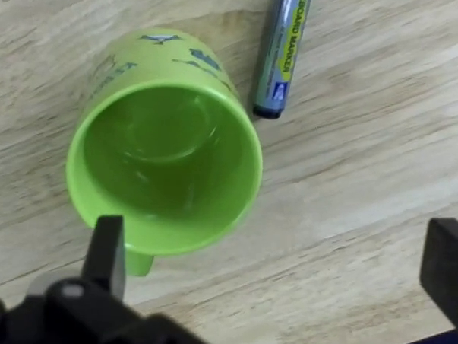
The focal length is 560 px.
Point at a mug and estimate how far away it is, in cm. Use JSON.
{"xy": [165, 150], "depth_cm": 32.9}
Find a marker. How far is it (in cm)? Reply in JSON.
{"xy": [286, 45], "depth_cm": 29.6}
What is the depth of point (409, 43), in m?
0.319
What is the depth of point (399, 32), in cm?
31.5
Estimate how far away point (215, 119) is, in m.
0.315
